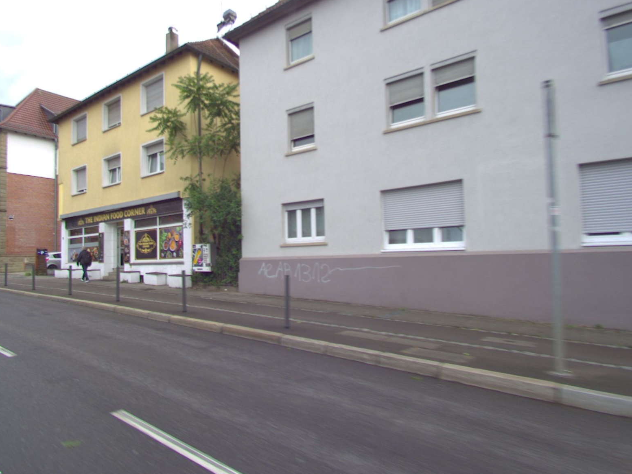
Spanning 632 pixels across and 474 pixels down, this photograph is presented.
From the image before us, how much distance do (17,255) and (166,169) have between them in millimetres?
21321

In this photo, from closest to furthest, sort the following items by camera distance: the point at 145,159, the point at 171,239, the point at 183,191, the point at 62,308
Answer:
the point at 62,308, the point at 183,191, the point at 171,239, the point at 145,159

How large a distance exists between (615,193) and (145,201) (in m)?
16.0

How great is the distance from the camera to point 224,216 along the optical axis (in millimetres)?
13815

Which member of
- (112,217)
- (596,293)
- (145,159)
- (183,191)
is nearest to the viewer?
(596,293)

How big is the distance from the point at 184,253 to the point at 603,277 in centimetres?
1324

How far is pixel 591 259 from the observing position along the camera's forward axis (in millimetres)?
8541

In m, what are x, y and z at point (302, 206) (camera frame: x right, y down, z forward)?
(-0.43, -0.93, 12.95)

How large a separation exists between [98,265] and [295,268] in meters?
12.7

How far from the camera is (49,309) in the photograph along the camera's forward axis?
1004 centimetres

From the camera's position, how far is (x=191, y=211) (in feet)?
44.7

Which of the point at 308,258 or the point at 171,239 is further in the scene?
the point at 171,239

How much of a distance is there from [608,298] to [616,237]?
122 cm

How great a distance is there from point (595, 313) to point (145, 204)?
1615 cm

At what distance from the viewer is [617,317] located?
827 centimetres

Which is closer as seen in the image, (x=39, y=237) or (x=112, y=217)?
(x=112, y=217)

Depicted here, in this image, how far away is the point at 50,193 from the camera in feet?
104

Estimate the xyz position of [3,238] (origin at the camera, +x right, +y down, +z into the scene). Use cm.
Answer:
(-2350, 9, 2870)

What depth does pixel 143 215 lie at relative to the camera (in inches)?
701

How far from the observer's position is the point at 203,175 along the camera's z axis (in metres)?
15.9

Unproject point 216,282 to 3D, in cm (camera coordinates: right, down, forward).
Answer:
(-377, 167, 1509)

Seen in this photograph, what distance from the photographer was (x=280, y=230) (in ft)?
43.5
